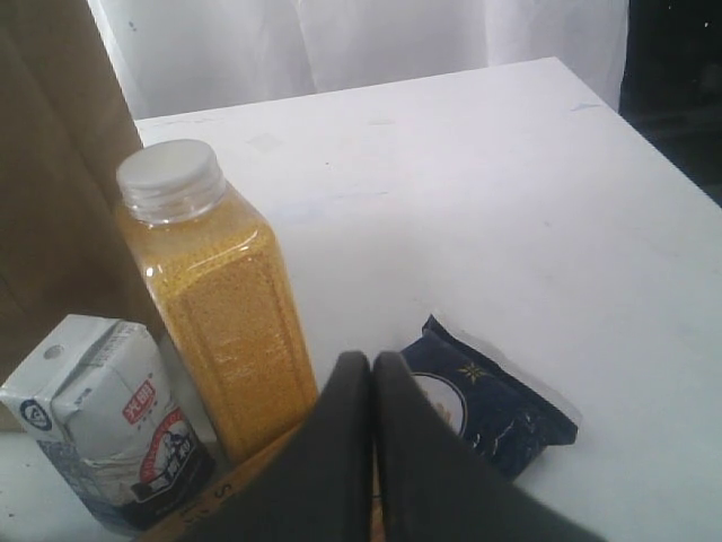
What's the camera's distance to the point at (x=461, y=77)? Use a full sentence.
In this image, the depth of the point at (x=461, y=77) is roughly 68 cm.

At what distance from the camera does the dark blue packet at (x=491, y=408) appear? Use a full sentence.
The dark blue packet at (x=491, y=408) sits 26 cm from the camera.

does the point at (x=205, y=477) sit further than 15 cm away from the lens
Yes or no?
yes

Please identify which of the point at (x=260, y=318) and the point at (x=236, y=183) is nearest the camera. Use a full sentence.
Weighing the point at (x=260, y=318) against the point at (x=236, y=183) for camera distance, the nearer is the point at (x=260, y=318).

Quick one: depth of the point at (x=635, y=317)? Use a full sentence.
Relative to the camera, the point at (x=635, y=317) sits at a depth of 33 cm.

